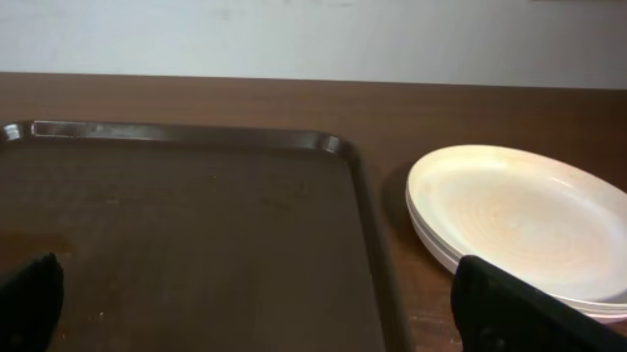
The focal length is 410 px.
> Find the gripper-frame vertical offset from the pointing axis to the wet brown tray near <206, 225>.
down: 0.152 m
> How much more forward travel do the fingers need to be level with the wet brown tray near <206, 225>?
approximately 0.210 m
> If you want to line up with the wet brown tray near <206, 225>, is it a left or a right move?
left
